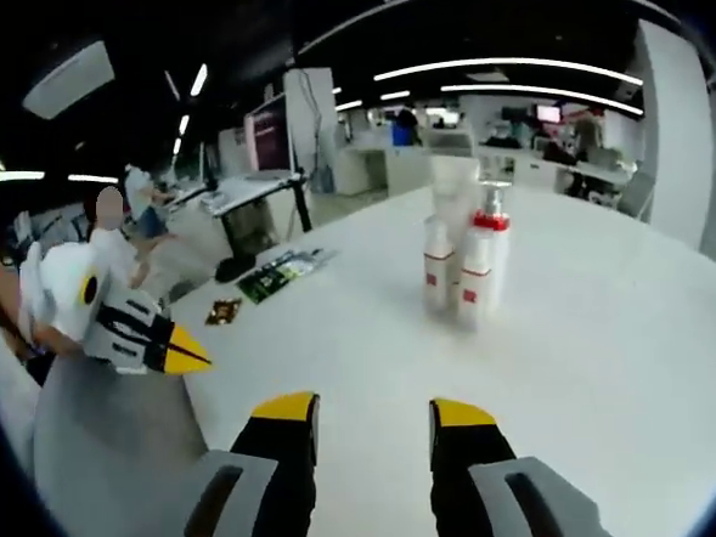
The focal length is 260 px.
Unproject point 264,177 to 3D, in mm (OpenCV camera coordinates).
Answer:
(-294, -285, 736)

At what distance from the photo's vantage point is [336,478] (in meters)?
0.15

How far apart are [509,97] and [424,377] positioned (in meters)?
5.39

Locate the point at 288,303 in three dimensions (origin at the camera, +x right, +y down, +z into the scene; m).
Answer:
(-0.105, 0.052, 0.379)

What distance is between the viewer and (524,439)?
0.15m

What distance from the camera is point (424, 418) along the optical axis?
0.19m

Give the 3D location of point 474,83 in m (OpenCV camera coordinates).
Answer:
(2.182, -3.657, 3.669)

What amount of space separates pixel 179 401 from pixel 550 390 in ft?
1.37

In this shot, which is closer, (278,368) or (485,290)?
(485,290)

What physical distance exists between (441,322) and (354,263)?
0.21 metres

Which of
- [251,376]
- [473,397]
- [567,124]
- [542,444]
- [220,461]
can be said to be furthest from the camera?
[567,124]

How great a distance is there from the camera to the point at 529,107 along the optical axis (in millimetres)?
3265

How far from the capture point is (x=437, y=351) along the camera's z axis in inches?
10.12

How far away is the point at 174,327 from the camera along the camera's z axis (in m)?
0.19

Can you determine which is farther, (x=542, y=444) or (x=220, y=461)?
(x=542, y=444)

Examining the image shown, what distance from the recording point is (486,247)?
22.6 cm

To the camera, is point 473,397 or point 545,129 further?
point 545,129

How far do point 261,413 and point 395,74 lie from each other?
18.203ft

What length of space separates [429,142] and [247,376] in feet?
6.83

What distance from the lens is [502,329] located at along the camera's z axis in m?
0.26

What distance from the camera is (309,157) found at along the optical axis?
13.159 ft

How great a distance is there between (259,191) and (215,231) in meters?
1.15

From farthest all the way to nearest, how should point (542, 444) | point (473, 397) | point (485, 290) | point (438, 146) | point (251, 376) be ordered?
point (438, 146) → point (251, 376) → point (485, 290) → point (473, 397) → point (542, 444)
